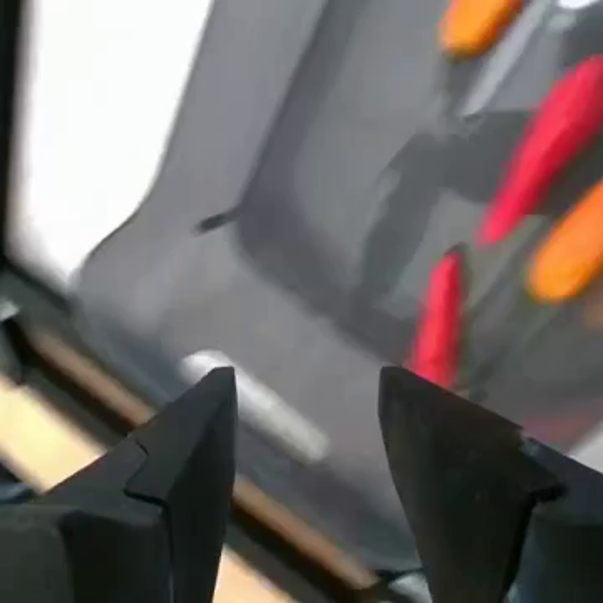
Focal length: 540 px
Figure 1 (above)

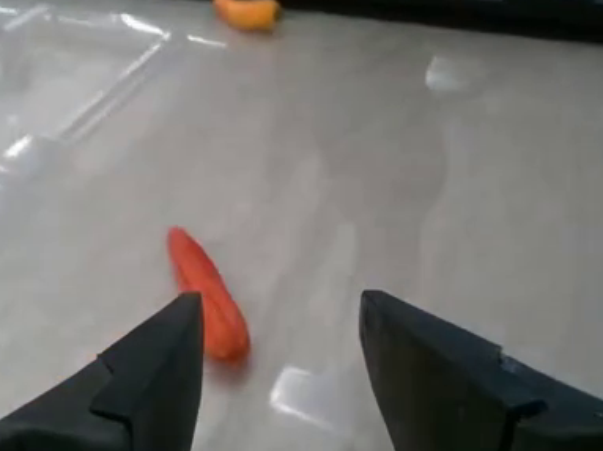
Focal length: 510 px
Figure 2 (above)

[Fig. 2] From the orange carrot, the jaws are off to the right as seen in the photo.
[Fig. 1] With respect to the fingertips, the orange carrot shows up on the right side of the frame.
